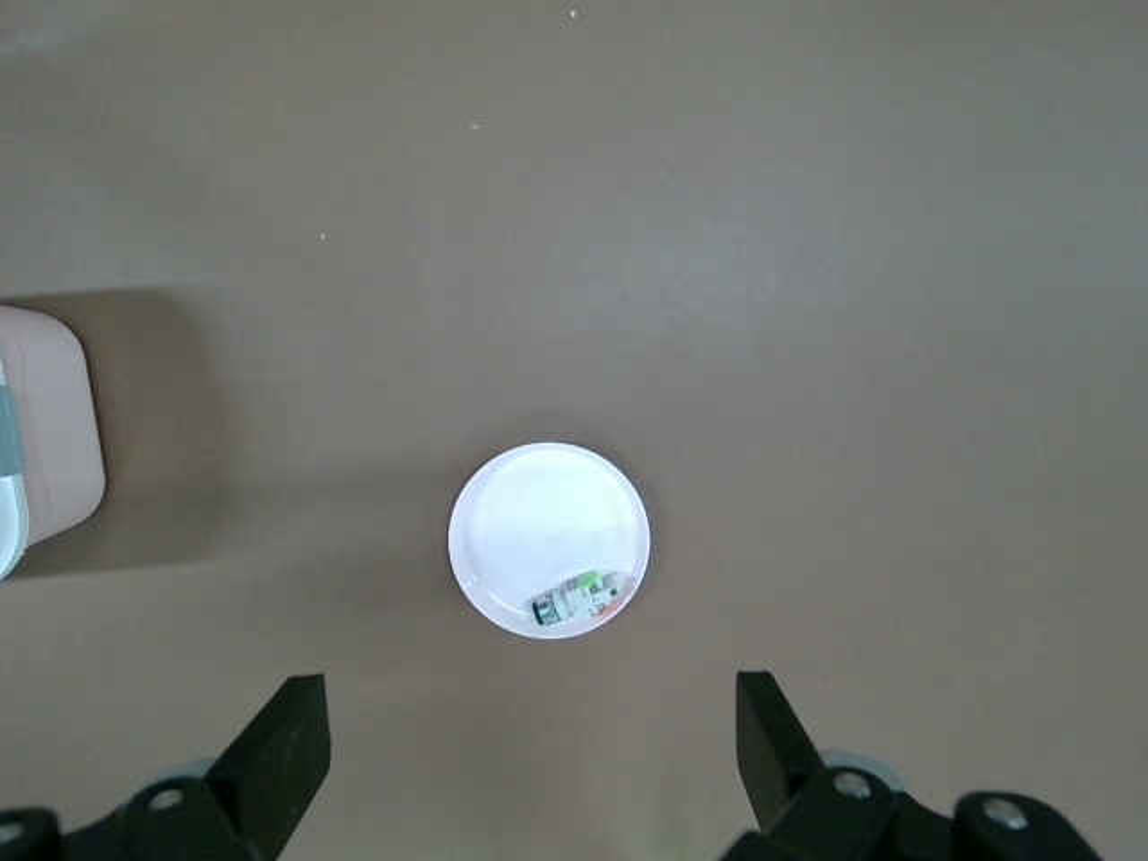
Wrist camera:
the white plate width across	183 millimeters
